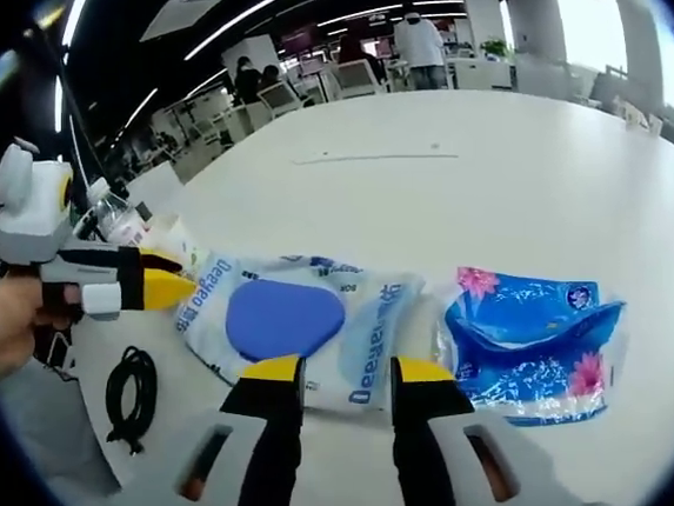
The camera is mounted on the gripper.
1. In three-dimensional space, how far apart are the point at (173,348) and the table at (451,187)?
Estimated: 14.0 inches.
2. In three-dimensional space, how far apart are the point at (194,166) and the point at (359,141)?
Estimated: 183.0 inches.
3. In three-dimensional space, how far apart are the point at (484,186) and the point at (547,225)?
Estimated: 3.6 inches.
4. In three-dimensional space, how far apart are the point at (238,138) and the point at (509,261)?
Estimated: 170.8 inches.
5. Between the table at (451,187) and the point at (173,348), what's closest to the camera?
The point at (173,348) is closest.
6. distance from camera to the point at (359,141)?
17.4 inches or so.
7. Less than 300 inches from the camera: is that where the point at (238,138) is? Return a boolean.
true
